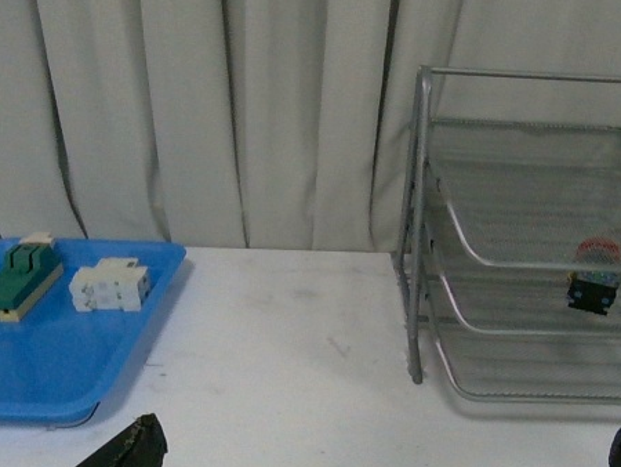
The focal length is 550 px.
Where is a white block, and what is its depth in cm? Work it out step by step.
Location: (111, 285)
Endpoints: (69, 284), (149, 284)
Size in the image = 149 - 69 = 80 px
Real size: about 8.6 cm
Distance = focal length * real size / size in the image = 550 * 8.6 / 80 = 59.1 cm
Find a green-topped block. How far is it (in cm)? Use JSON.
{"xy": [18, 278], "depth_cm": 61.9}
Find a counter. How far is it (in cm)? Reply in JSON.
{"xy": [302, 383], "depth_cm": 52.5}
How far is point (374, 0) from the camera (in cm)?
57.7
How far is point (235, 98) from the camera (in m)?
0.66
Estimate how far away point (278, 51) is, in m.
0.62
